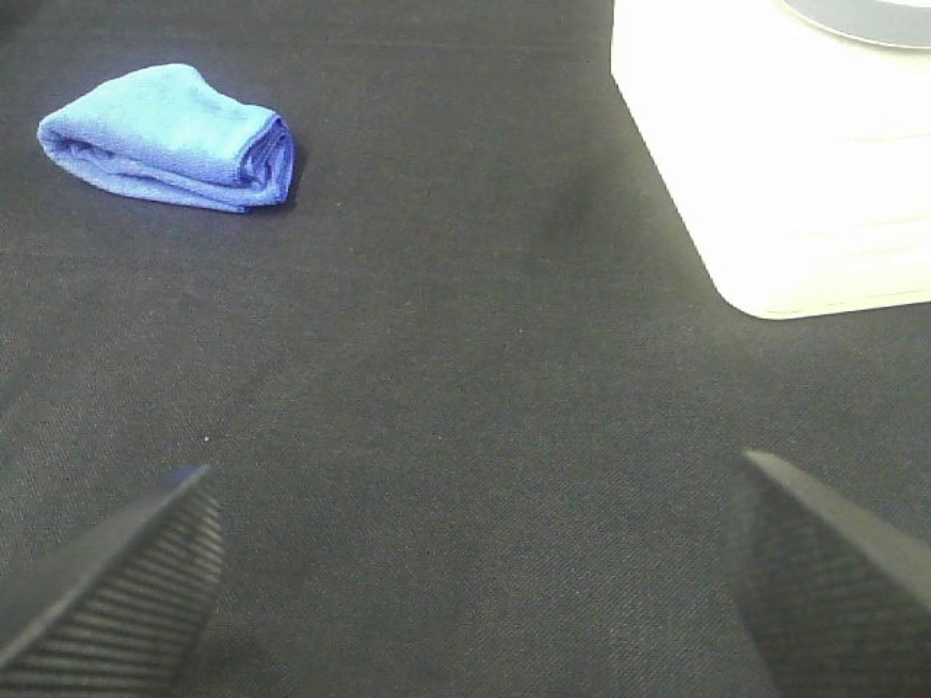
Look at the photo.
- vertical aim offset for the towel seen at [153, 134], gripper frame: up: 1.6 centimetres
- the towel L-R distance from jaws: left: 19.8 centimetres
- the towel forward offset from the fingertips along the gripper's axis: 40.0 centimetres
